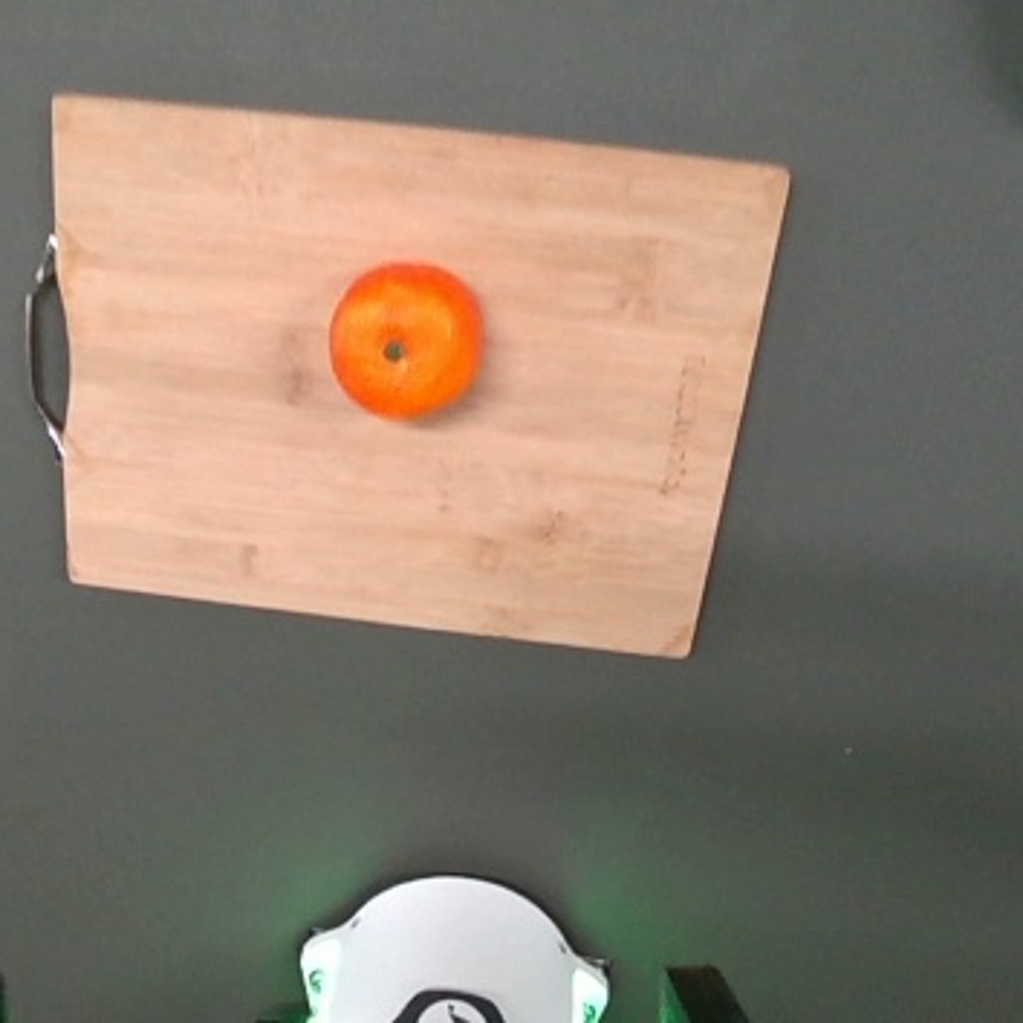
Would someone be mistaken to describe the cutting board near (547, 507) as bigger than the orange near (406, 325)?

no

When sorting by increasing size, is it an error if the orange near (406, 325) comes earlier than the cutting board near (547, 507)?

no

